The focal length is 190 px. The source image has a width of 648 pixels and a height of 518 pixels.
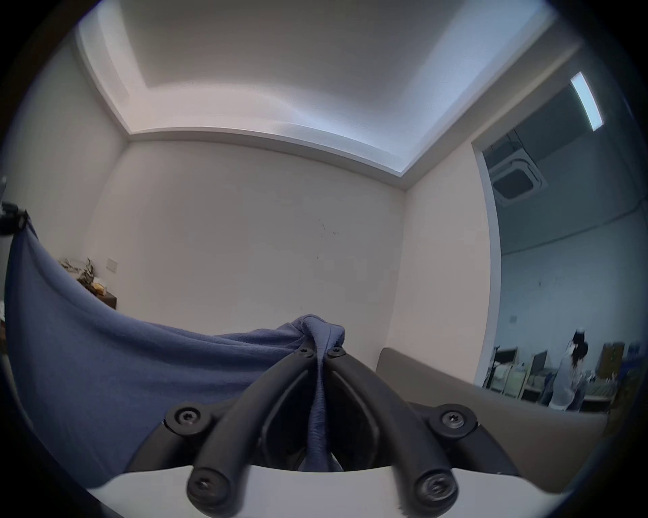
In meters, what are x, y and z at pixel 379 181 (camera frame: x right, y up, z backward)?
(0.505, 0.713, -1.612)

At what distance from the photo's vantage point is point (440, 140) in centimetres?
98.3

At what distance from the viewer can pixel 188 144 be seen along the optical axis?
133.3 cm

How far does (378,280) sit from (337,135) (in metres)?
1.325

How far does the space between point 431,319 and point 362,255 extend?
0.699 meters

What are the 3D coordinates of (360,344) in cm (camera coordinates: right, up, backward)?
(27.2, -63.8, -132.8)

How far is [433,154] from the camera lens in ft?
3.689

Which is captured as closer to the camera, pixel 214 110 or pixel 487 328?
pixel 487 328

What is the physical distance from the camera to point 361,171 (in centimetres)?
154.3

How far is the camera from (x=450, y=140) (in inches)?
37.22

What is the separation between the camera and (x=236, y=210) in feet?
4.356

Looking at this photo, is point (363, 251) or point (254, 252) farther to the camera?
point (363, 251)

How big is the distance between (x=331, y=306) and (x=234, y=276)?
0.717 meters

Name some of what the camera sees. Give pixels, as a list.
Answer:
- ribbed fabric (104,351)

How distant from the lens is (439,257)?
1048mm

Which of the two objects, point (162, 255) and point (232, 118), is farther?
point (232, 118)

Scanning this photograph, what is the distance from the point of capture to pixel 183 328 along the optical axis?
1.101 meters

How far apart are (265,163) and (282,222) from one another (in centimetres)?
57.4
